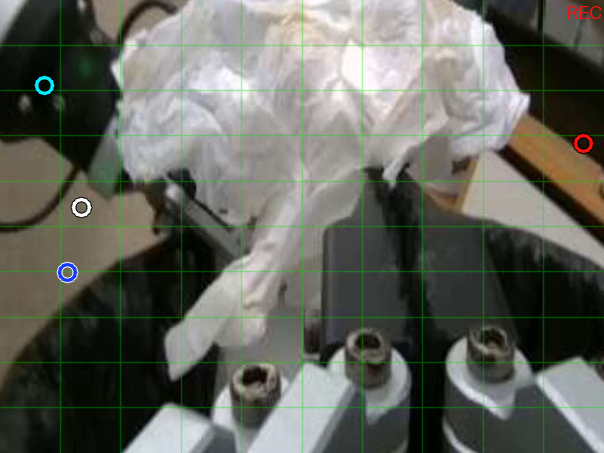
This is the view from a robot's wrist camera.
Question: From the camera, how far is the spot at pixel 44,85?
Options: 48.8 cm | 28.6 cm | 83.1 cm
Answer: 28.6 cm

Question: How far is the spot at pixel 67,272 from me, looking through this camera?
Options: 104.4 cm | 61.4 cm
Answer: 104.4 cm

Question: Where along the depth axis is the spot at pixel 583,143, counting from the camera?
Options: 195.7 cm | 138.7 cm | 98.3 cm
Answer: 138.7 cm

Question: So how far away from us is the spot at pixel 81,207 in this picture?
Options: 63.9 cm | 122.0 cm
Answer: 122.0 cm

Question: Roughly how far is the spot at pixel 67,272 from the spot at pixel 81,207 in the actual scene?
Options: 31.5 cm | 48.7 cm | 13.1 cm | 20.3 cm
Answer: 20.3 cm

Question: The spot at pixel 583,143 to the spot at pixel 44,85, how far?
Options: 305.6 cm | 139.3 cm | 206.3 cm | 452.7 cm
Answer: 139.3 cm

